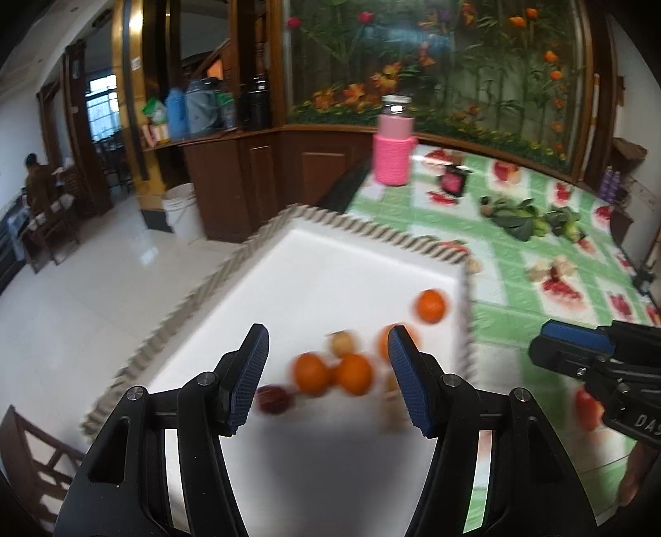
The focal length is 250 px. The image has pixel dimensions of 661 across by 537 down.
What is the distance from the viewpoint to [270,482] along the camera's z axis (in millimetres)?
118

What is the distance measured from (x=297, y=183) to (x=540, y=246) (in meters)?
1.333

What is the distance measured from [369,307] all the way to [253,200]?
138.2 cm

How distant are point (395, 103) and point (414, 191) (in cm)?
18.3

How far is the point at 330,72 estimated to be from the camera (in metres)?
1.048

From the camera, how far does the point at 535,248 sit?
33.3cm

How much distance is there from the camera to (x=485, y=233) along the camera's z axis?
1.186 feet

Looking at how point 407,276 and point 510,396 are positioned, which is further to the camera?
point 407,276

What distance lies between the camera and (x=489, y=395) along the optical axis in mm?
68

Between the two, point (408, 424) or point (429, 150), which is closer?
point (408, 424)

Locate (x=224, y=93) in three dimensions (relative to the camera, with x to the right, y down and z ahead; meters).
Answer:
(-0.619, -1.059, 1.167)

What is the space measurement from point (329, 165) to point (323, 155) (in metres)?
0.063

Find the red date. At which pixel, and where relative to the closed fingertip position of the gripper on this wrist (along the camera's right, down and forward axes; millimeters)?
[272,397], offset (-37, 52, 24)

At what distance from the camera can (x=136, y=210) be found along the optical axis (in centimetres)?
222.6

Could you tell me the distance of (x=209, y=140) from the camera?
3.872 feet

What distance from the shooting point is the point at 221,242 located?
1668 mm

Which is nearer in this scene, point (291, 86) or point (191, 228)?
point (291, 86)

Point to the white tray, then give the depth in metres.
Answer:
[351, 273], 0.274 metres

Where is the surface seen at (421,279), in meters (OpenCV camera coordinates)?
(0.106, 0.011, 0.272)
